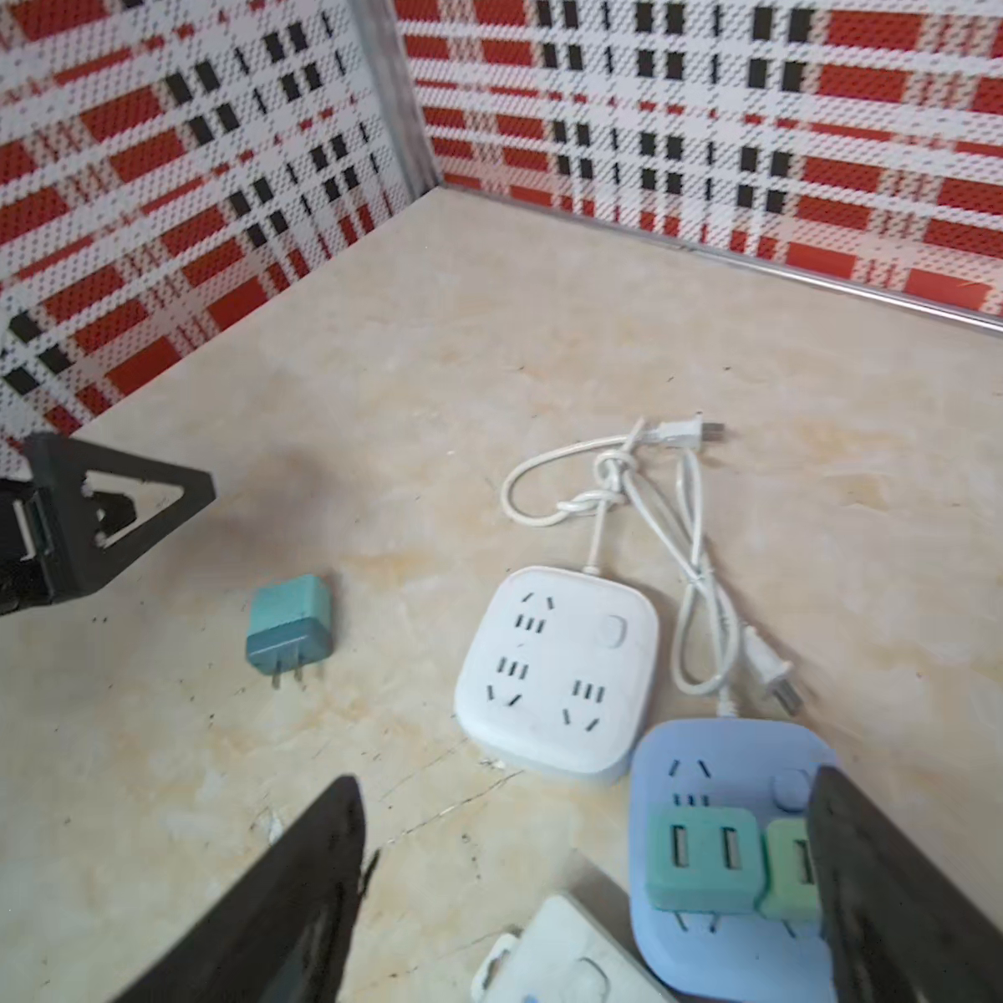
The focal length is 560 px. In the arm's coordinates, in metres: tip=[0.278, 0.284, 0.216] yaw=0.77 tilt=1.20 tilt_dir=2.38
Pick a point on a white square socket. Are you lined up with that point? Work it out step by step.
White square socket: at (561, 669)
Where the gripper would land if lowered straight down: (616, 936)
Offset right in the image ≈ -0.023 m
Offset up in the image ≈ 0.106 m
Image right, in the arm's axes = (cos(yaw), sin(yaw)) = (cos(0.77), sin(0.77)) = (0.718, 0.696)
Image up, in the arm's axes = (-sin(yaw), cos(yaw)) = (-0.696, 0.718)
Move = offset right × image right + offset up × image up = -0.023 × (0.718, 0.696) + 0.106 × (-0.696, 0.718) = (-0.090, 0.060) m
Target = tip + move = (0.278, 0.284) + (-0.090, 0.060) = (0.188, 0.344) m
Length of the move = √((-0.090)² + 0.060²) = 0.108 m
Lined up (within 0.02 m)? 0.108 ≥ 0.02, so no
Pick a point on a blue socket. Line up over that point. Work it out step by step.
Blue socket: at (722, 763)
Where the gripper would land if lowered straight down: (616, 936)
Offset right in the image ≈ 0.052 m
Offset up in the image ≈ 0.059 m
Image right, in the arm's axes = (cos(yaw), sin(yaw)) = (cos(0.77), sin(0.77)) = (0.718, 0.696)
Image up, in the arm's axes = (-sin(yaw), cos(yaw)) = (-0.696, 0.718)
Move = offset right × image right + offset up × image up = 0.052 × (0.718, 0.696) + 0.059 × (-0.696, 0.718) = (-0.004, 0.079) m
Target = tip + move = (0.278, 0.284) + (-0.004, 0.079) = (0.274, 0.363) m
Length of the move = √((-0.004)² + 0.079²) = 0.079 m
Lined up to begin with (within 0.02 m)? 0.079 ≥ 0.02, so no
